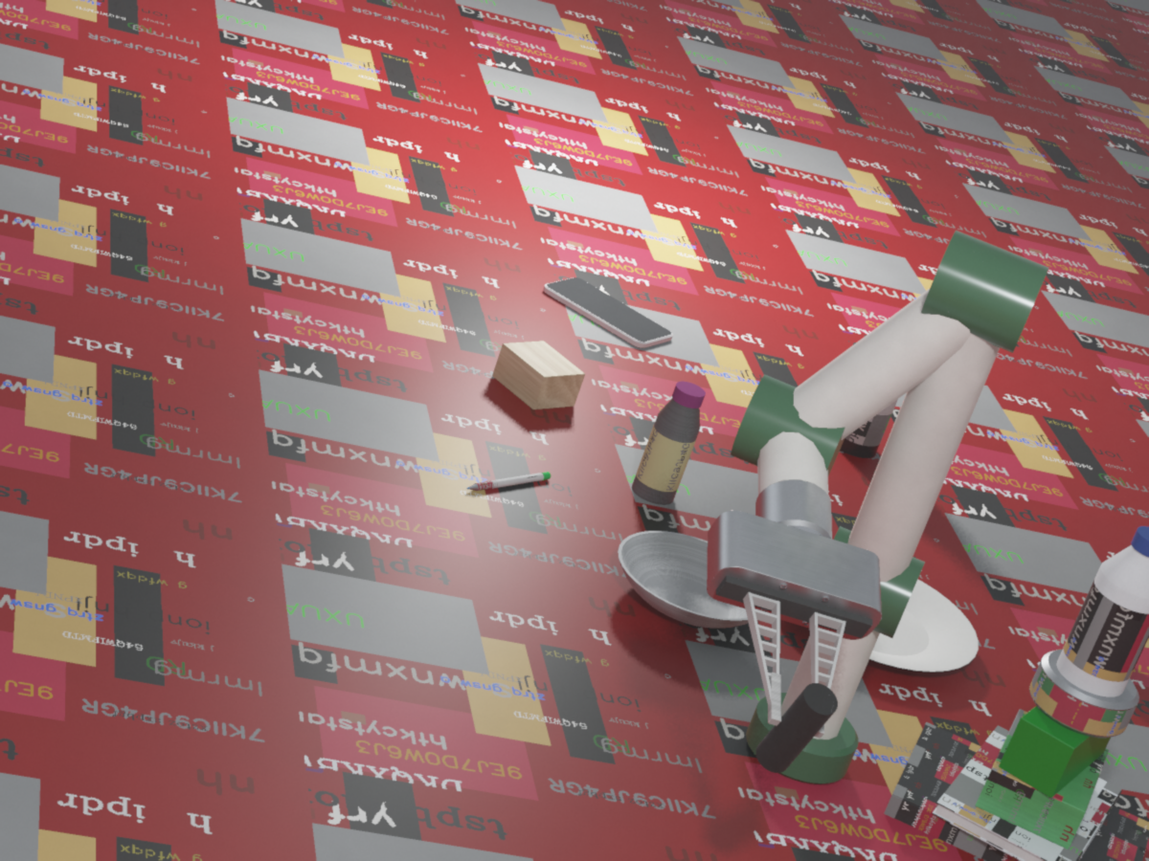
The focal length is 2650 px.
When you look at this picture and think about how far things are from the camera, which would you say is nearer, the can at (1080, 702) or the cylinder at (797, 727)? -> The cylinder is closer.
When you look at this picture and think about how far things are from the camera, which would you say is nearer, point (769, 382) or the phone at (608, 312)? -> Point (769, 382) is closer.
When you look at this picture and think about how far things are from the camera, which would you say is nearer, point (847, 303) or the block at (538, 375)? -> The block at (538, 375) is closer.
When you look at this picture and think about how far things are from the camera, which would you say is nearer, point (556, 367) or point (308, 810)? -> Point (308, 810) is closer.
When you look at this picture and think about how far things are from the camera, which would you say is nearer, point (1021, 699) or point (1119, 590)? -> Point (1119, 590) is closer.
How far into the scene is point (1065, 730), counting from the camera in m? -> It's roughly 2.2 metres from the lens.
